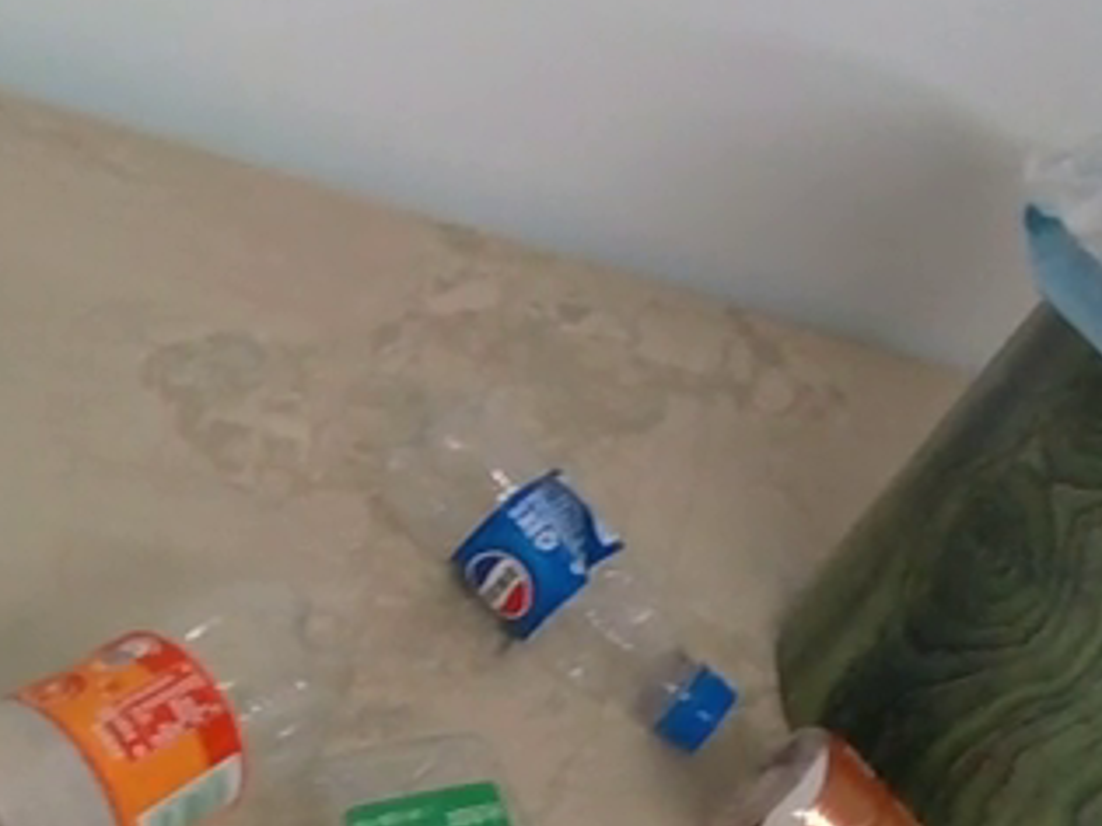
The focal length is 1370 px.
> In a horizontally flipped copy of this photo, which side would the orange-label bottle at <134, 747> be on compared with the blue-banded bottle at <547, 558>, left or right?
right
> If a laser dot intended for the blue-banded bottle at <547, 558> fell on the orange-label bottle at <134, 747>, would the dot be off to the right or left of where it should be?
left
